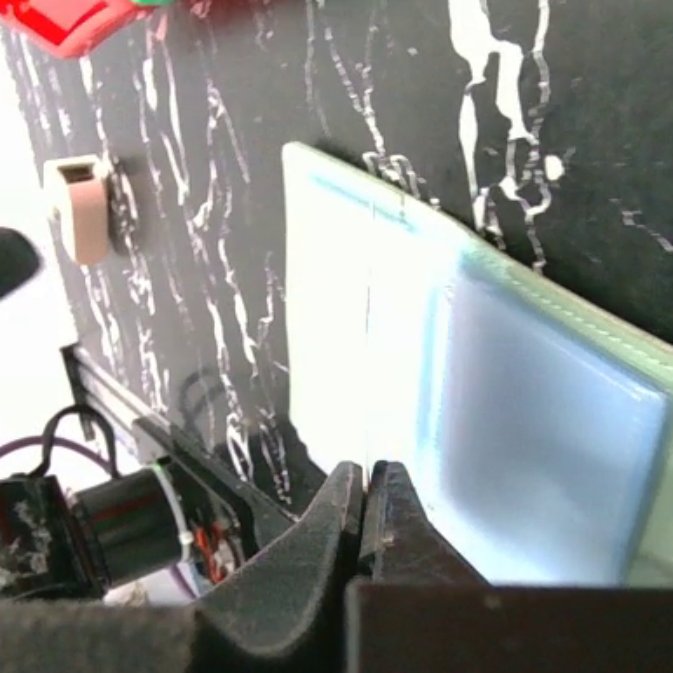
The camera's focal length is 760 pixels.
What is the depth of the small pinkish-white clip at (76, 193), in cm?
44.9
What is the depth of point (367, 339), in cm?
21.7
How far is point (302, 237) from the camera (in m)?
0.23
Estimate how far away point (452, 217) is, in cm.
18.0
